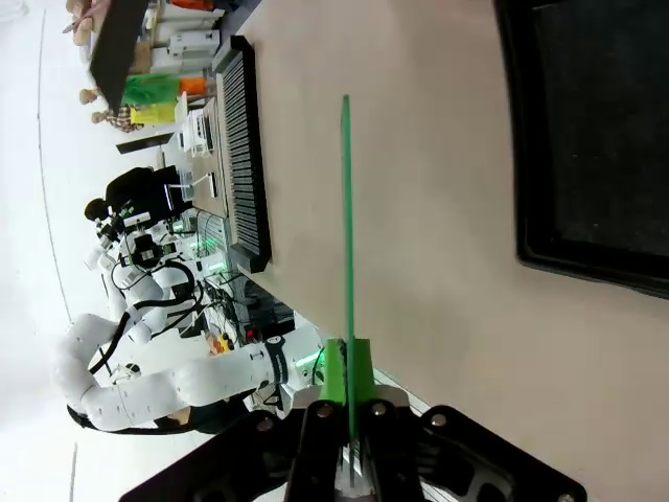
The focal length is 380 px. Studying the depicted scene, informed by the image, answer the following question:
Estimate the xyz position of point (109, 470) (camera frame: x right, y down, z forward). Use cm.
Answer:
(-230.1, 211.0, 288.3)

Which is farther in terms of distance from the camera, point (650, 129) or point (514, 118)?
point (514, 118)

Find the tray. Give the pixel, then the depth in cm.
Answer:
[595, 135], 17.6 cm

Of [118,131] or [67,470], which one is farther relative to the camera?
[118,131]

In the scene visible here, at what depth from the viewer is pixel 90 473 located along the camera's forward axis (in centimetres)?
276.9

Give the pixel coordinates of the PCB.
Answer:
(346,230)

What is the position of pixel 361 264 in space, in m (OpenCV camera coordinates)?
(0.029, 0.004, 0.465)

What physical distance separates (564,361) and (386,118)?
0.279m

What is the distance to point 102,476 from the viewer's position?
2.777 m

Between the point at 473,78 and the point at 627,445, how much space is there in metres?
0.296

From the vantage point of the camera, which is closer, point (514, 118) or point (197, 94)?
point (514, 118)

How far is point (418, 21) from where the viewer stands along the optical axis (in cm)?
28.9

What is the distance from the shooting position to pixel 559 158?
0.203 m

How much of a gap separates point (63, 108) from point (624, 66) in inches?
210.41

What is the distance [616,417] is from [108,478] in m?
4.085

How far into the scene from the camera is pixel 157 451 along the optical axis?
3274 mm

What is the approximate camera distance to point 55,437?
313.3 cm

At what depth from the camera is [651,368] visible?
0.169 metres

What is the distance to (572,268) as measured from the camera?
0.646 feet
